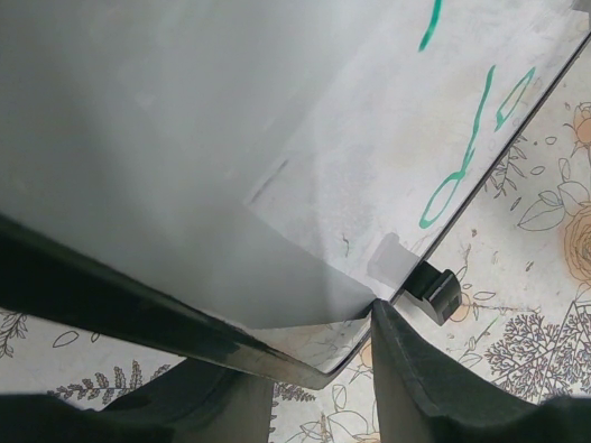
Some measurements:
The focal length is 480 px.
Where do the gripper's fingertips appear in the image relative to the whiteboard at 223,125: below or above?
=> below
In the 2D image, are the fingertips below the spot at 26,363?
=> nope
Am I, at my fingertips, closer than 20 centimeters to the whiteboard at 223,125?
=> yep
